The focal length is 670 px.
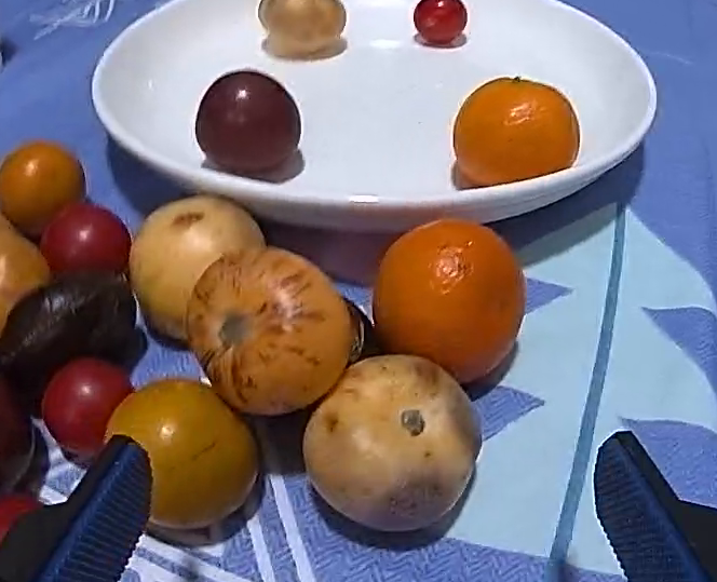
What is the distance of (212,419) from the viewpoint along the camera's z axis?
0.493 feet

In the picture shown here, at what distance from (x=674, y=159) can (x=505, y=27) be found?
13.1cm

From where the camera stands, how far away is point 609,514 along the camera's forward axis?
106 mm

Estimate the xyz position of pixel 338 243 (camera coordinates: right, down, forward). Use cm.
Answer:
(-0.7, -1.7, 23.9)

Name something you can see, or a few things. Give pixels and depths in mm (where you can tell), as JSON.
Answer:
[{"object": "dish", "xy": [373, 189]}, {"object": "yellow-orange tomato", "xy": [184, 450], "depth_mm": 145}]

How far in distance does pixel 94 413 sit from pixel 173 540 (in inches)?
1.53

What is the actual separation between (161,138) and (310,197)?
109mm

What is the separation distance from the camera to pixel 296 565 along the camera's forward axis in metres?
0.15

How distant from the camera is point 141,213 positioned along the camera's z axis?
0.26 metres

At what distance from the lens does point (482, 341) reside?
17.5cm

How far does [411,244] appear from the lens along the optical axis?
18.2 cm

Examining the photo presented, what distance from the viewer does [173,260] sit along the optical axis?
19.0cm

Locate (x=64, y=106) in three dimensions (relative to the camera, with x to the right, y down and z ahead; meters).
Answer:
(-0.160, -0.098, 0.326)

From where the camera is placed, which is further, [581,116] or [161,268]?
[581,116]

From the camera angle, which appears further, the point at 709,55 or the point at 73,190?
the point at 709,55

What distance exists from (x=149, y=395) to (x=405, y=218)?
9.7 centimetres

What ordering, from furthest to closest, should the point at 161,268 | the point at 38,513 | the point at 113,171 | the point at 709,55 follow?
the point at 709,55 > the point at 113,171 > the point at 161,268 > the point at 38,513

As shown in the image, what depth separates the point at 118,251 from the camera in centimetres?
21.2
